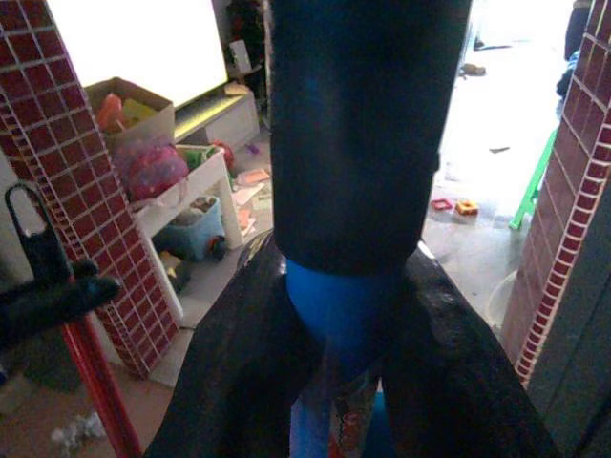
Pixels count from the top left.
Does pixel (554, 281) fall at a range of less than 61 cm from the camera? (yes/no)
yes
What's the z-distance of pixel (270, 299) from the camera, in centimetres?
6.2 cm
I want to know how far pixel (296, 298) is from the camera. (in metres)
0.064 m
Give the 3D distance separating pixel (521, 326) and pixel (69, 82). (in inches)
36.0 in
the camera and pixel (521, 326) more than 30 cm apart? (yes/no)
yes
